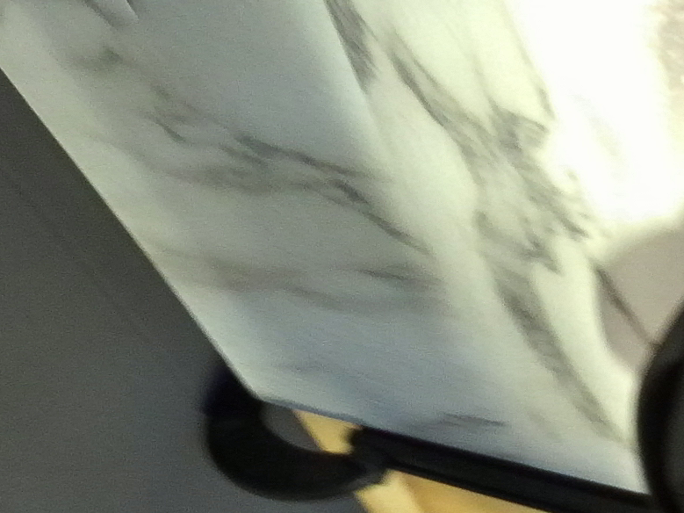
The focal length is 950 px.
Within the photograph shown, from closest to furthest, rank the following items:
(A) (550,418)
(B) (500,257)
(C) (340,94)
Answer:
(C) (340,94)
(B) (500,257)
(A) (550,418)

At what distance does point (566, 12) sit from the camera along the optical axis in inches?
9.15

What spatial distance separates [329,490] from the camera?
0.486m

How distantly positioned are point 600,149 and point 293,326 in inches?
8.17

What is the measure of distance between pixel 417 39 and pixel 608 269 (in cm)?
9.7

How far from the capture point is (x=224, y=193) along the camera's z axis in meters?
0.375

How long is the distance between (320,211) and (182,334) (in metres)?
0.180

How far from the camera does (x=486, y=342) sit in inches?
14.69

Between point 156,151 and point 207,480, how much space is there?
0.248 meters

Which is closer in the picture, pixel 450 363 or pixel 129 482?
pixel 450 363

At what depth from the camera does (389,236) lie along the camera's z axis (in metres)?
0.345

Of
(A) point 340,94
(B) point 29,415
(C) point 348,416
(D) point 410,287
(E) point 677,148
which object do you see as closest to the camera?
(E) point 677,148

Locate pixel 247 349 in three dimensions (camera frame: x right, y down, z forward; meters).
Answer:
(-0.046, 0.046, 0.481)

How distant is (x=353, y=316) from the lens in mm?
405

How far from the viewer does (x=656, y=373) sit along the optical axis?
27.3 cm

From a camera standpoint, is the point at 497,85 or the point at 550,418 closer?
the point at 497,85

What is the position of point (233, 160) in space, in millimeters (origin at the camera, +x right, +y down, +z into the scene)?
(-37, -33, 354)

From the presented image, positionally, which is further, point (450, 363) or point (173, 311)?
point (173, 311)

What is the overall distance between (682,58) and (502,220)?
0.095 meters

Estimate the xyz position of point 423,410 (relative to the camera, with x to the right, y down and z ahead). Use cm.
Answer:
(3.9, 7.3, 44.7)

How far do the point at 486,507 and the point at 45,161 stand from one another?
0.973ft

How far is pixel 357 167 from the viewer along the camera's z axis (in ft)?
1.057

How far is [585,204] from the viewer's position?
28.1 centimetres
